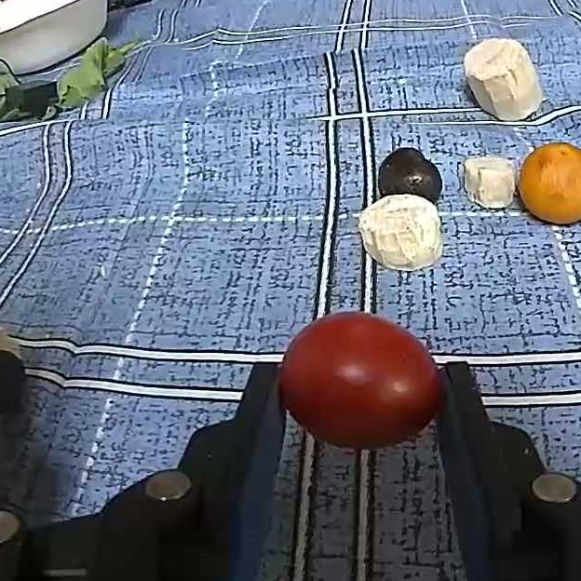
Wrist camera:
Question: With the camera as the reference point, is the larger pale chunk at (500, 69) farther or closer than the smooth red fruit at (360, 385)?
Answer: farther

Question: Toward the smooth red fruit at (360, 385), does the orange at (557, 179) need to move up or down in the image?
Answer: down

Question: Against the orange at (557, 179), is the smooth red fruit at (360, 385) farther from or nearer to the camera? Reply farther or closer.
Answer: closer

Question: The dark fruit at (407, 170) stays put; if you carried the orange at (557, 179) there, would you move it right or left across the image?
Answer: left

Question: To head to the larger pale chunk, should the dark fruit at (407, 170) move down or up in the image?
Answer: up

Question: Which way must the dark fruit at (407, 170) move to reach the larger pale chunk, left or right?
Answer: right

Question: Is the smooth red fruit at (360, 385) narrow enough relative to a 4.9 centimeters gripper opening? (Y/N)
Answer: Y.

